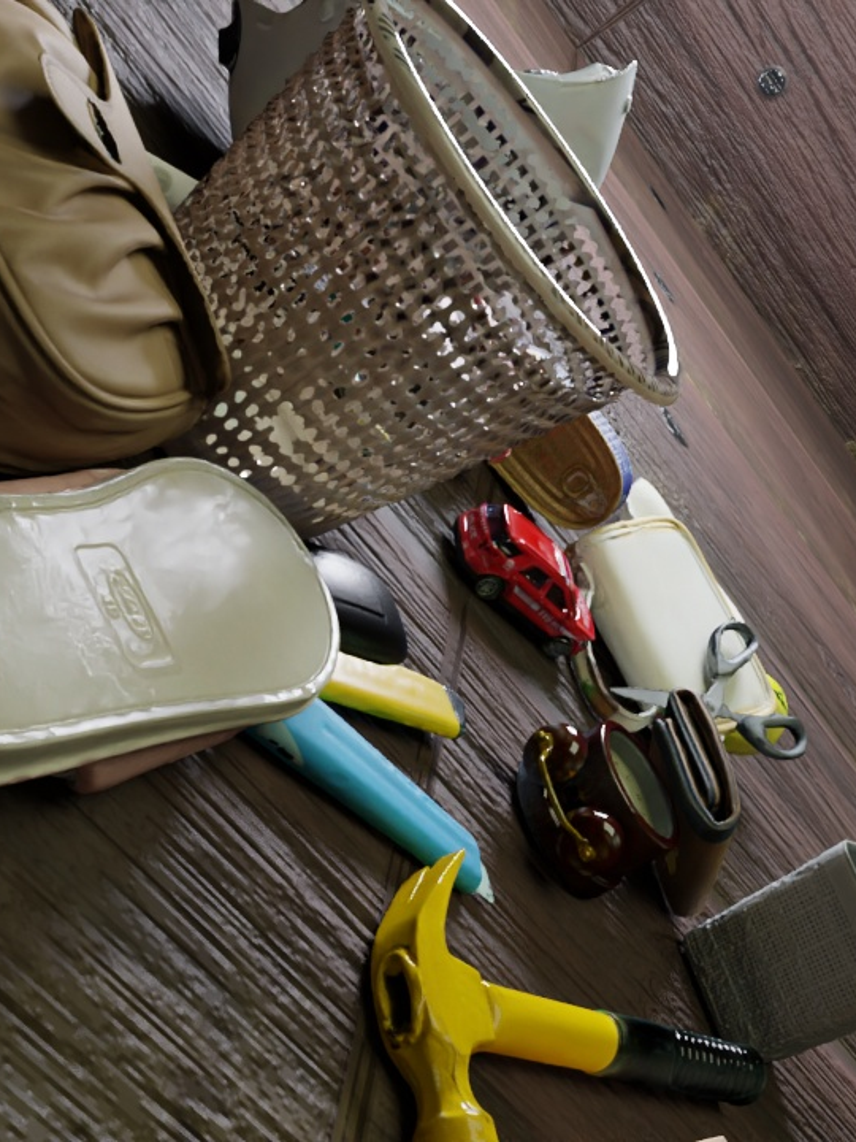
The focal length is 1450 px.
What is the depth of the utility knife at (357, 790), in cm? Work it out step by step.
Edge pixels: (258, 726), (494, 900)
Actual size across the line of sight ≈ 12.4 cm
Size in the image = √((494 − 258)² + (900 − 726)²) = 293 px
Distance from the camera = focal length × actual size ÷ size in the image = 1450 × 12.4 ÷ 293 = 61.4 cm
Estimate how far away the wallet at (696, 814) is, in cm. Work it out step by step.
Edge pixels: (681, 689), (695, 913)
Actual size across the line of sight ≈ 12.7 cm
Size in the image = √((695 − 681)² + (913 − 689)²) = 224 px
Distance from the camera = focal length × actual size ÷ size in the image = 1450 × 12.7 ÷ 224 = 82.2 cm
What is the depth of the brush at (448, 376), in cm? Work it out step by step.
Edge pixels: (424, 287), (424, 490)
Actual size across the line of sight ≈ 13.0 cm
Size in the image = 490 − 287 = 203 px
Distance from the camera = focal length × actual size ÷ size in the image = 1450 × 13.0 ÷ 203 = 92.9 cm
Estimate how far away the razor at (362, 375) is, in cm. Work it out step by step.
Edge pixels: (362, 295), (367, 457)
Actual size across the line of sight ≈ 9.1 cm
Size in the image = √((367 − 362)² + (457 − 295)²) = 162 px
Distance from the camera = focal length × actual size ÷ size in the image = 1450 × 9.1 ÷ 162 = 81.5 cm
